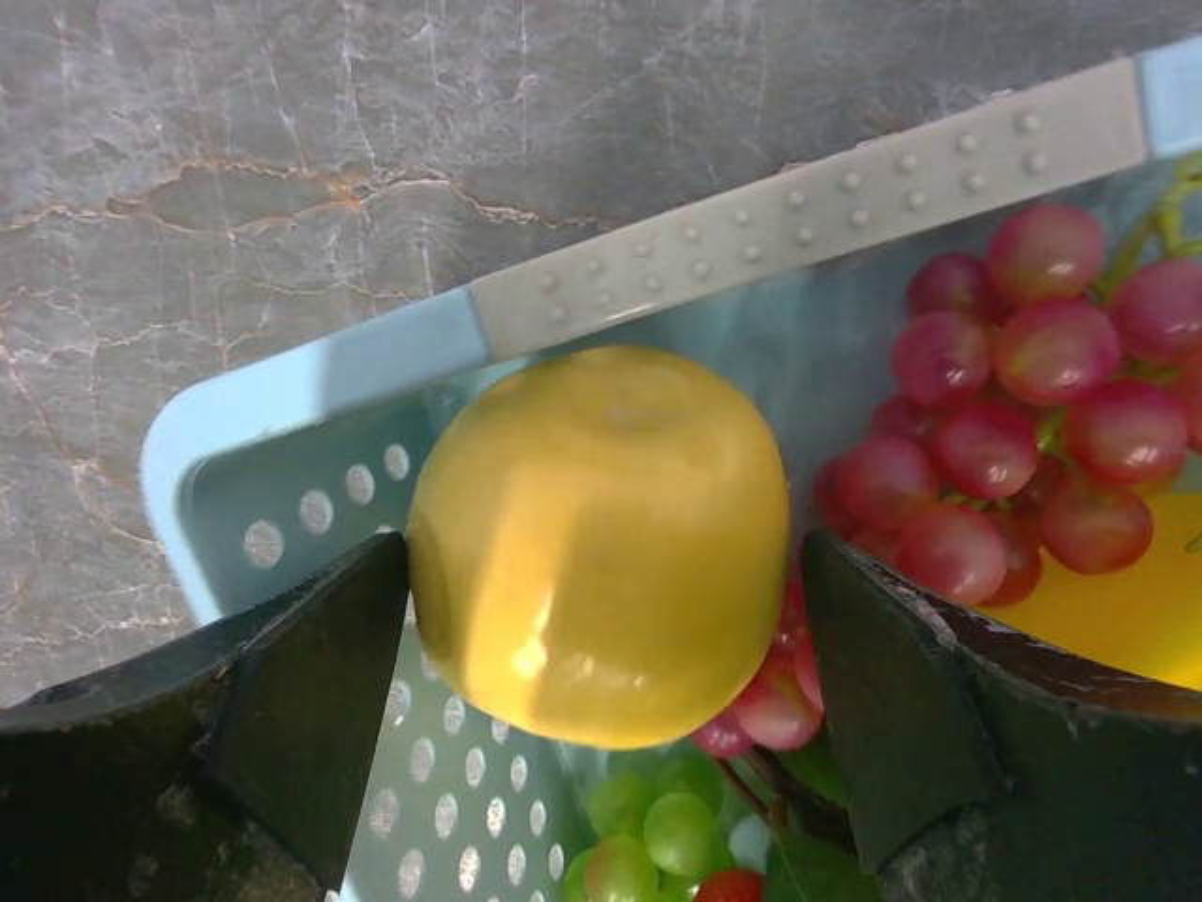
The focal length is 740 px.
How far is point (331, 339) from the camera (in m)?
0.099
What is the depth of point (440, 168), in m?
0.176
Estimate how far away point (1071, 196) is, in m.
0.145
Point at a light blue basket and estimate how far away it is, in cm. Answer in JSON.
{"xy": [290, 455], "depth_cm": 12.7}
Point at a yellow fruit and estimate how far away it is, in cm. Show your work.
Pixel: (598, 515)
Edge pixels: (571, 741), (622, 346)
Size in the image = √((622 - 571)² + (741 - 346)²) = 398 px
Real size ≈ 6.8 cm
Depth = focal length · real size / size in the image = 740 · 6.8 / 398 = 12.6 cm
